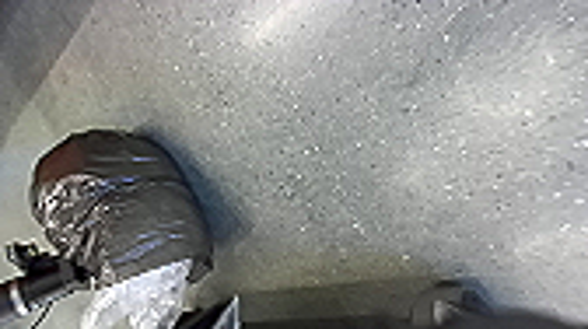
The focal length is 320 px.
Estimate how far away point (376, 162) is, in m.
0.396
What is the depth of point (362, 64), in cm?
36.3
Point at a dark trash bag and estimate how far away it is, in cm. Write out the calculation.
Pixel: (117, 211)
Endpoints: (115, 133), (126, 279)
Size in the image = √((126 − 115)² + (279 − 133)²) = 146 px
Actual size ≈ 23.5 cm
Distance from the camera = focal length × actual size / size in the image = 320 × 23.5 / 146 = 51.5 cm
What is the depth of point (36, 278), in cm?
49.7
